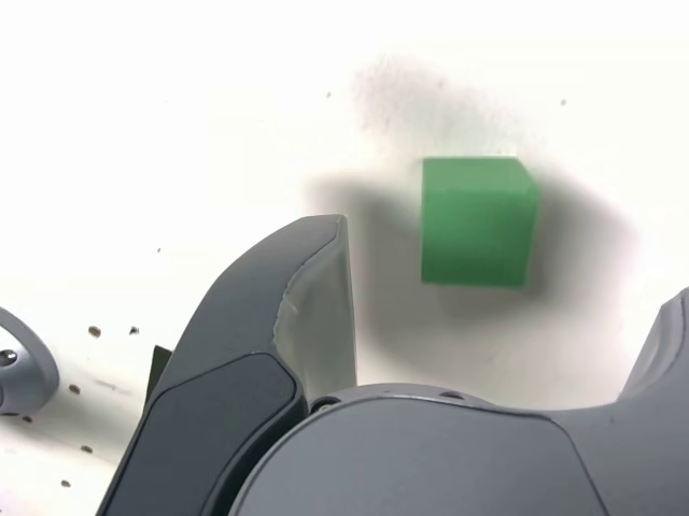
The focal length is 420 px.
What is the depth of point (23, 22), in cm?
18.5
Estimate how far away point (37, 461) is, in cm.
35.9
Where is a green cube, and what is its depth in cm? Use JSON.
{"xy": [476, 223], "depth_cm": 15.3}
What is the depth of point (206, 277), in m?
0.235
